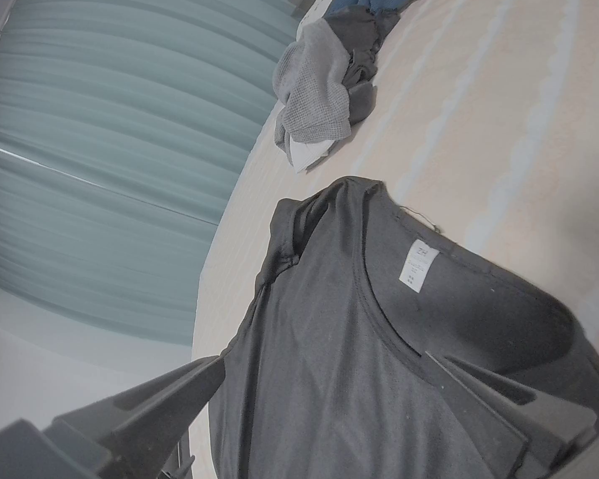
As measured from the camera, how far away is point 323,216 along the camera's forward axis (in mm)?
238

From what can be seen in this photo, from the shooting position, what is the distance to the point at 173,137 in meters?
1.231

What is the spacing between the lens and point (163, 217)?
1.481m

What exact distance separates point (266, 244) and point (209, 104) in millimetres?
1274

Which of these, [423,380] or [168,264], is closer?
[423,380]

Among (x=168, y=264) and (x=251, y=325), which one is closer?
(x=251, y=325)

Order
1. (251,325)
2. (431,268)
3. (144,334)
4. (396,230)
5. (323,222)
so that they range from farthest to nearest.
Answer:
(144,334), (251,325), (323,222), (396,230), (431,268)

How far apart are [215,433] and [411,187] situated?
542 millimetres

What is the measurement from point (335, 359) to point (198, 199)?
5.169 feet

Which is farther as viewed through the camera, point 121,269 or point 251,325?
point 121,269

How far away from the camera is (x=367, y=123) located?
236 mm

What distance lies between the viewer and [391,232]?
16.1 centimetres

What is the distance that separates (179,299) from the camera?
1.882m

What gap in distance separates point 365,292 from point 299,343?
9.8 centimetres

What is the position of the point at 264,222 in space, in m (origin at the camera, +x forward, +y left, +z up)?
(0.449, 0.072, 0.035)

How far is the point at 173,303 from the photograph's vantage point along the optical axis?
1887 millimetres

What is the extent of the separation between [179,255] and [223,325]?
1.395 m

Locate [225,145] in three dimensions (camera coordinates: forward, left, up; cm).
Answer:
(135.6, 49.3, 62.3)

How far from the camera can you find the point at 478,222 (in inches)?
4.05

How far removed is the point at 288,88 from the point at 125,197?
5.334 ft

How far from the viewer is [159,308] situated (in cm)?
187.6

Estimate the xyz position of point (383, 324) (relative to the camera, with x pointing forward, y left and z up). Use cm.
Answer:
(14.0, -5.9, -6.0)

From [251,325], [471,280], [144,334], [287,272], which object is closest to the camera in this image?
[471,280]
